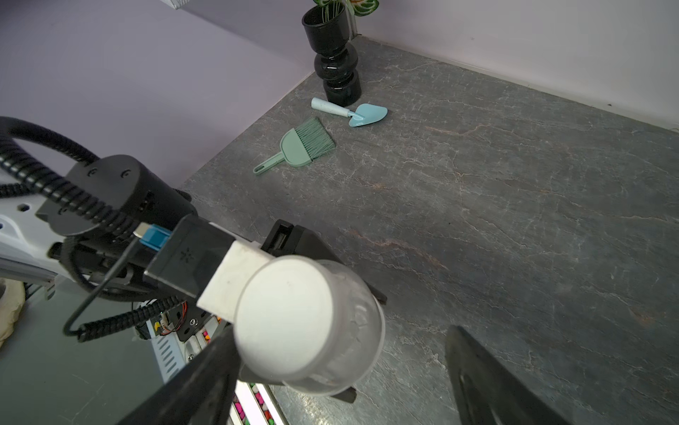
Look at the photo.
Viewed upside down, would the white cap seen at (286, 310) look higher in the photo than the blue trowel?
Yes.
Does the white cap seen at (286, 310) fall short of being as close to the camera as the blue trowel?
No.
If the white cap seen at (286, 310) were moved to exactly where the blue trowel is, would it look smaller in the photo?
Yes.
